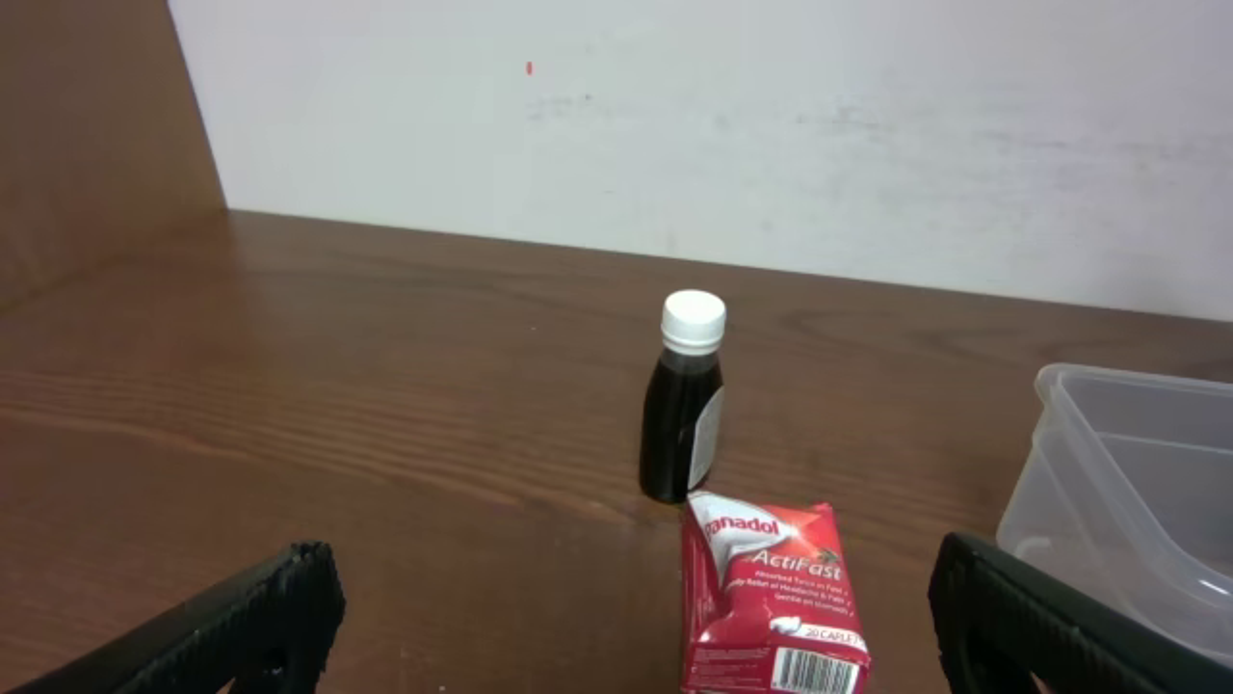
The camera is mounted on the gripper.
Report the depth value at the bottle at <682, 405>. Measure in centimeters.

Roughly 31.1 centimeters from the viewpoint.

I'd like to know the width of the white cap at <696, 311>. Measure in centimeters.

Best guess: 2.8 centimeters.

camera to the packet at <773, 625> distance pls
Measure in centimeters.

The camera is 23.7 centimeters from the packet at <773, 625>.

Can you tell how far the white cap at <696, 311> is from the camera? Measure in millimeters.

Close to 295 millimeters.

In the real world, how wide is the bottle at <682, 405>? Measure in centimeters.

Approximately 3.7 centimeters.

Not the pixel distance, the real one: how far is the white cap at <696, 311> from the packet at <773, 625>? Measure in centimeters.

Straight line: 13.8 centimeters.

